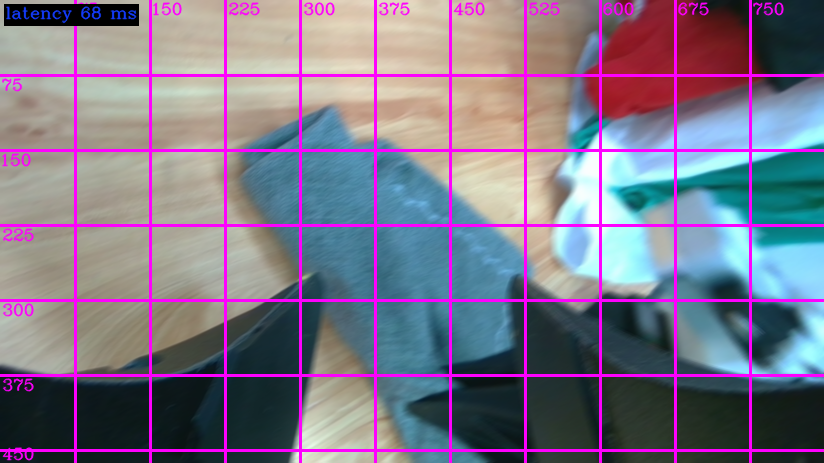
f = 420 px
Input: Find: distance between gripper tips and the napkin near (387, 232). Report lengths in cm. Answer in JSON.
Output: {"estimate_cm": 8.7}
